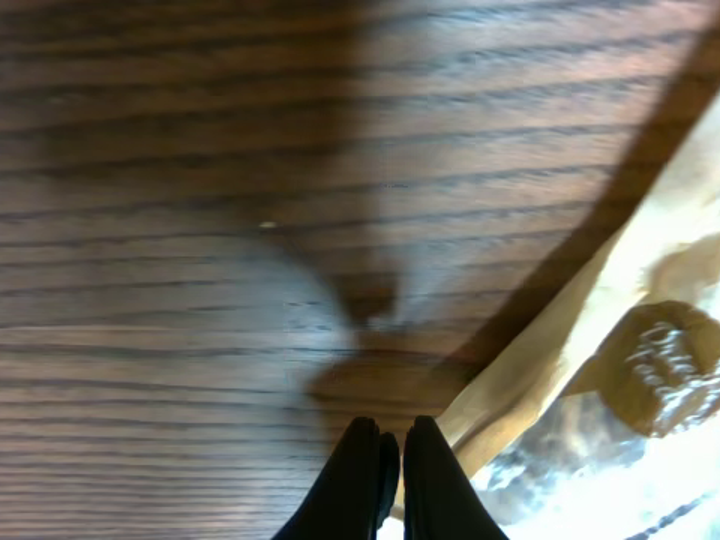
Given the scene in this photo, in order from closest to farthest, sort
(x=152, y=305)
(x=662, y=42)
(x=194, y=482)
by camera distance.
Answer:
(x=662, y=42), (x=152, y=305), (x=194, y=482)

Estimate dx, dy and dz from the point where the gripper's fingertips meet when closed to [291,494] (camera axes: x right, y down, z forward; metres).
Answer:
(-0.022, 0.028, 0.039)

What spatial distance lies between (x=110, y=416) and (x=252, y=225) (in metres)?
0.062

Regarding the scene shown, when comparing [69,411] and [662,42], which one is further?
[69,411]

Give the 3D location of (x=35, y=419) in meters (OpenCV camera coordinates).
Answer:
(-0.076, 0.035, 0.116)

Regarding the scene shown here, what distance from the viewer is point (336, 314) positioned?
10.5 cm

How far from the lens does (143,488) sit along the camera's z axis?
13.0 cm

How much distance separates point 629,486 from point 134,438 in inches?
4.46

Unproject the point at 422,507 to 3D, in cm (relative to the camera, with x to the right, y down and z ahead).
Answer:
(0.8, 3.0, 6.1)

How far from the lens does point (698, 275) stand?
0.283 feet

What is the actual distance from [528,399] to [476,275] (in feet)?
0.088

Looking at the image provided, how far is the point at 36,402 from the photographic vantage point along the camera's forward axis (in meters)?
0.114

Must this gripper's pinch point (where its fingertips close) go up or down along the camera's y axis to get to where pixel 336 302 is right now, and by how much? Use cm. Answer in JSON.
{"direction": "up", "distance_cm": 2.7}

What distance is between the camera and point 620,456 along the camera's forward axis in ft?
0.310

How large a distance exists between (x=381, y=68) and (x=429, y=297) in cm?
4.7

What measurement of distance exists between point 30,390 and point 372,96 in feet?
0.326

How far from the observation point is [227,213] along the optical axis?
0.303 feet

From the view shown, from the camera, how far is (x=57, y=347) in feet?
0.348

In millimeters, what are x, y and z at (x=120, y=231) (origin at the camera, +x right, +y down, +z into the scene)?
(-45, -7, 93)

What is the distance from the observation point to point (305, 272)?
0.099 metres

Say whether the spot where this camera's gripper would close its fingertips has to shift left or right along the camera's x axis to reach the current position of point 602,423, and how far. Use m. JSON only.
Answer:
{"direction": "right", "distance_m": 0.044}

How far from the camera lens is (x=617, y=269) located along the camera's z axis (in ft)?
0.299

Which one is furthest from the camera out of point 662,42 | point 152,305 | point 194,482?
point 194,482

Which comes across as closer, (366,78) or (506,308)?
(366,78)

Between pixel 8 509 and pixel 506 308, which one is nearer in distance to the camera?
pixel 506 308

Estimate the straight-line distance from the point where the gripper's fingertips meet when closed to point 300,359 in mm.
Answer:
27

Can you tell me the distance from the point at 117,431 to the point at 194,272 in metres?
0.051
